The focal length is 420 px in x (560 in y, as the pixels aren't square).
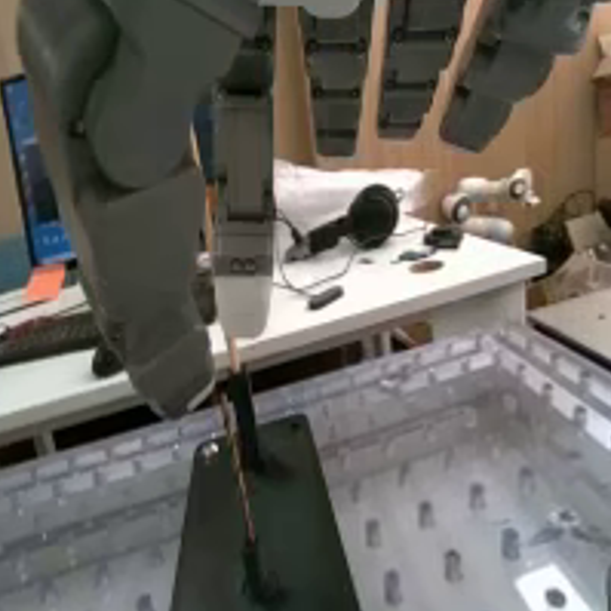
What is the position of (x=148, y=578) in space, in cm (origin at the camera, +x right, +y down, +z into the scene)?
(-7.0, 9.2, 18.7)

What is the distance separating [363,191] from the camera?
911mm

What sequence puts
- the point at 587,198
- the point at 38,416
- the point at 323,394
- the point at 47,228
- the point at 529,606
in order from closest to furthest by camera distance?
the point at 529,606
the point at 323,394
the point at 38,416
the point at 47,228
the point at 587,198

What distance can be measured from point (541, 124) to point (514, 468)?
2993 mm

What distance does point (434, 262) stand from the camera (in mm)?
738

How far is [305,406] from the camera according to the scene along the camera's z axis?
0.287 metres

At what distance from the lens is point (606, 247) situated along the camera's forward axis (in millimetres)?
2170

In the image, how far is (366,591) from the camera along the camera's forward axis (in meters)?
0.161

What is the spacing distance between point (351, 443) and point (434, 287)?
0.437 metres

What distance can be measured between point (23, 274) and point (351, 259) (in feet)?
6.847

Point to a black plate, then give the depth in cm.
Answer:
(268, 532), 18.4 cm

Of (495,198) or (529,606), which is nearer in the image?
(529,606)

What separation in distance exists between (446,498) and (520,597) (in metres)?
0.047

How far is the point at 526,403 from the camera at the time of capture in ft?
0.785

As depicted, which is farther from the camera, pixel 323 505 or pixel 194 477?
pixel 194 477

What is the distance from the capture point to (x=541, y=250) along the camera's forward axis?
9.048ft

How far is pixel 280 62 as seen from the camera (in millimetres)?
2446

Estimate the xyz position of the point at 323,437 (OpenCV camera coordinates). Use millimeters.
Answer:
(11, 59, 252)
